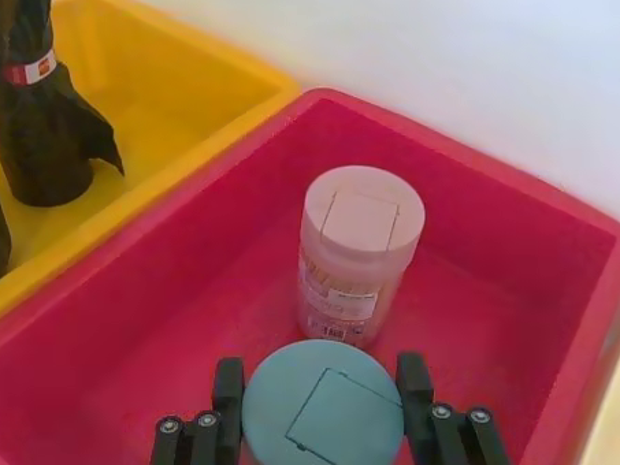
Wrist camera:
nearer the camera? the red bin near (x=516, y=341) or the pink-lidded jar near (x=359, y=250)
the pink-lidded jar
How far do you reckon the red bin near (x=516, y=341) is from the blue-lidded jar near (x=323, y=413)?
159 mm
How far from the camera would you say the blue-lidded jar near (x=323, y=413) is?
149 mm
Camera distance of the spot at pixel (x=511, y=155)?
266 mm
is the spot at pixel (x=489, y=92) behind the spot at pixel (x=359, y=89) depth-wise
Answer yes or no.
no
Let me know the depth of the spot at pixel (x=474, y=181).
263 mm
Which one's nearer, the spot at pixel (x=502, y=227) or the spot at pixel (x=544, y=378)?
the spot at pixel (x=544, y=378)
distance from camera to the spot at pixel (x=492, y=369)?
261 mm
